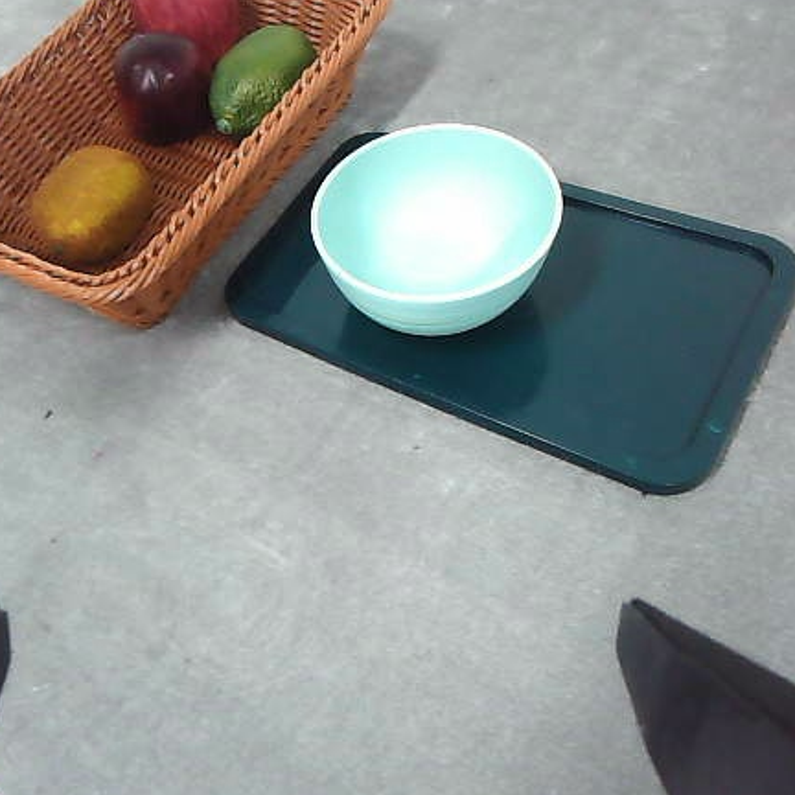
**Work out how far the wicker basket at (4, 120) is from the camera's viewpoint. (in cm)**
I'd estimate 51.0 cm.

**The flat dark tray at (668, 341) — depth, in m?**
0.404 m, roughly.

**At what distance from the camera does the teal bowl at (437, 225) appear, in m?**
Its depth is about 0.452 m.

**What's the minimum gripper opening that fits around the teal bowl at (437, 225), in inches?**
Maybe 4.8 in.

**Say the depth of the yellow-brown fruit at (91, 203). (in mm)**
Maybe 450 mm.

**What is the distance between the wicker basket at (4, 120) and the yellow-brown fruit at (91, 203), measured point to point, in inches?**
Approximately 4.4 in.

